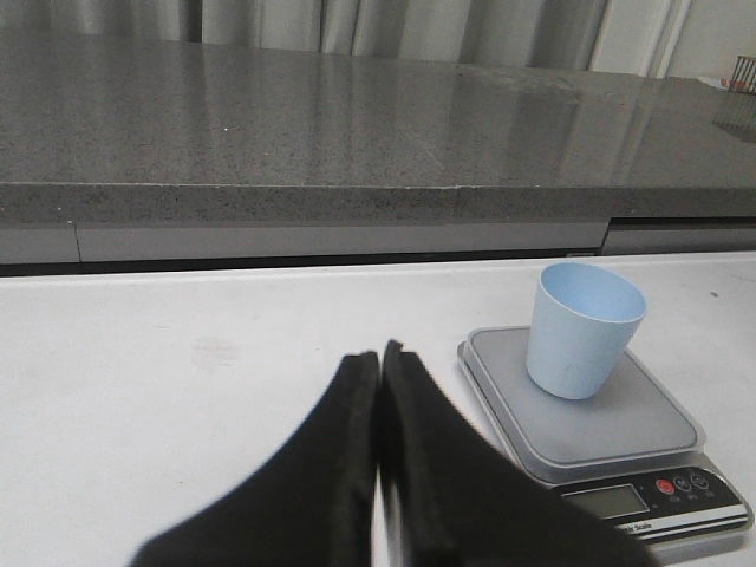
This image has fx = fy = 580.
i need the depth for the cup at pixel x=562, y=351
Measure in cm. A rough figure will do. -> 41 cm
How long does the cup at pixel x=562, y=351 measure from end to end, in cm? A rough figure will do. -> 10 cm
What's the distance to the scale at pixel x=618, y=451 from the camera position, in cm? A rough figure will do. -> 40 cm
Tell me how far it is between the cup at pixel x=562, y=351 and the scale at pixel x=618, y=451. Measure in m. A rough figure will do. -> 0.08 m
